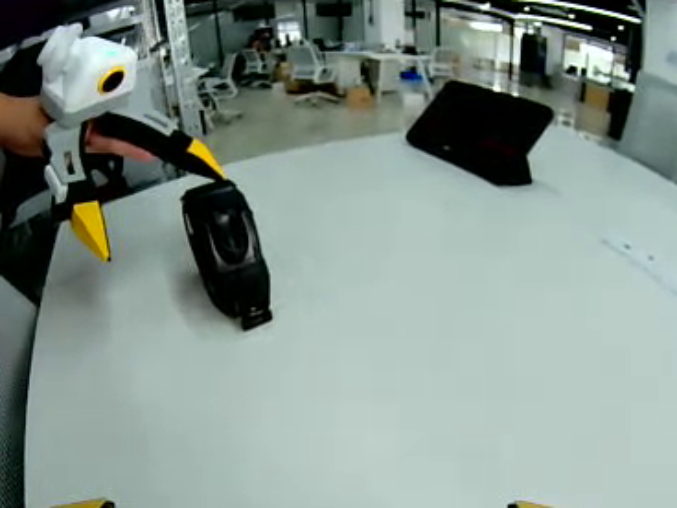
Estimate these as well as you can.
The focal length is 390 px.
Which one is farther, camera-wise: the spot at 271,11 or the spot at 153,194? The spot at 271,11
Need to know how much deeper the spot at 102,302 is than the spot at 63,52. About 8.5 centimeters
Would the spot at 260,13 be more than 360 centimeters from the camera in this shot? Yep
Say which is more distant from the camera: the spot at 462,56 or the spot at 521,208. The spot at 462,56
